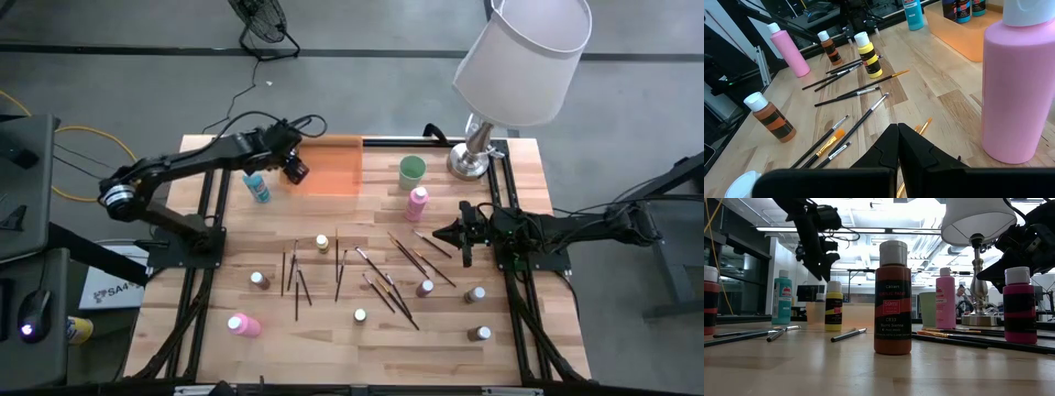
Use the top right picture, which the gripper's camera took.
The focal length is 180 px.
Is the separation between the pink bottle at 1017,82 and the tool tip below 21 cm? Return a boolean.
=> true
